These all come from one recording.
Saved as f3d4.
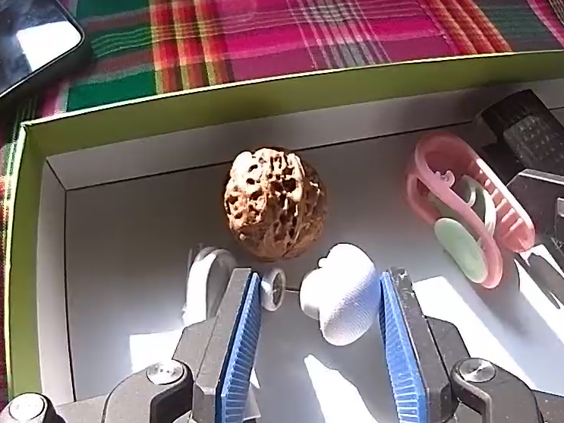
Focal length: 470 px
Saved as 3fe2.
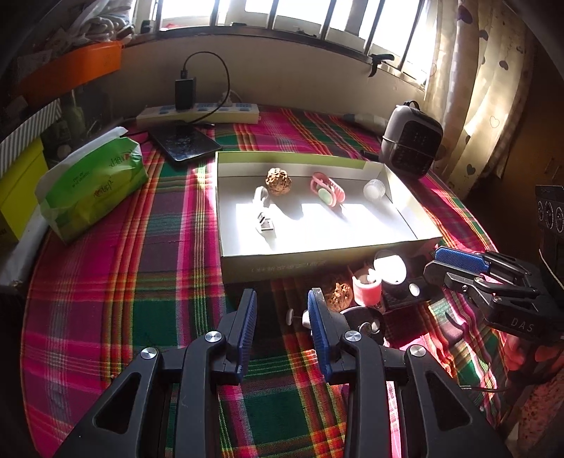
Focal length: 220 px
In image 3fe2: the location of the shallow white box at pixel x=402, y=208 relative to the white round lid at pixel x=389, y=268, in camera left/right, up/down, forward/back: 77 mm right, 67 mm up and 102 mm forward
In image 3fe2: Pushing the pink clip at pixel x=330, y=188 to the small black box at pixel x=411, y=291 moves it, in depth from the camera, closer
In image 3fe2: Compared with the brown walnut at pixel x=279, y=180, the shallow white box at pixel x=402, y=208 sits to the right in the photo.
